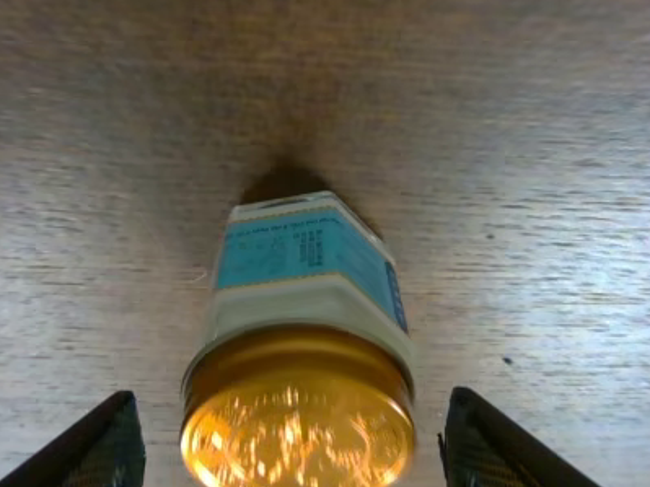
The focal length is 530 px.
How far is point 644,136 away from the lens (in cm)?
11.4

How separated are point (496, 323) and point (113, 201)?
4.05 inches

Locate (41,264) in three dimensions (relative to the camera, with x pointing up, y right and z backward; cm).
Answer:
(-0.5, -7.2, -13.0)

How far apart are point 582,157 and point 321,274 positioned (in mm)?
66

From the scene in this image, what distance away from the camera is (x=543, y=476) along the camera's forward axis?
6.6cm

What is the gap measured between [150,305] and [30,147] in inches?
1.96

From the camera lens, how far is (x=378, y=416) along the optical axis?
85mm

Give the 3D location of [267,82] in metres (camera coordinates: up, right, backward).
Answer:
(0.032, -0.012, -0.105)

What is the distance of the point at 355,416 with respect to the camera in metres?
0.08

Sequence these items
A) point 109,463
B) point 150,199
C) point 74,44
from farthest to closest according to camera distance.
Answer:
1. point 150,199
2. point 74,44
3. point 109,463

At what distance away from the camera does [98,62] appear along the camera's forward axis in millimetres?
102

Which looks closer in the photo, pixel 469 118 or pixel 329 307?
pixel 329 307

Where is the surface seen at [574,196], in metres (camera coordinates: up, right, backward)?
(0.011, 0.056, -0.123)

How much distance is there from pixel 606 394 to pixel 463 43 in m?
0.12

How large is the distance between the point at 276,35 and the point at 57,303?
9.1 centimetres

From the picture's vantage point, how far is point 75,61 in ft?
0.33

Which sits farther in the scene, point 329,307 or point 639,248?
point 639,248

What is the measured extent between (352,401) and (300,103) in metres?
0.06

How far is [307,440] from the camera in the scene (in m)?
0.09

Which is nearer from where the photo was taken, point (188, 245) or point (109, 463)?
point (109, 463)

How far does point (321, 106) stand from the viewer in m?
0.11

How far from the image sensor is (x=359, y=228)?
4.62 inches

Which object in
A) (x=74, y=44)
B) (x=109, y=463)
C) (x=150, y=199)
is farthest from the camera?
(x=150, y=199)
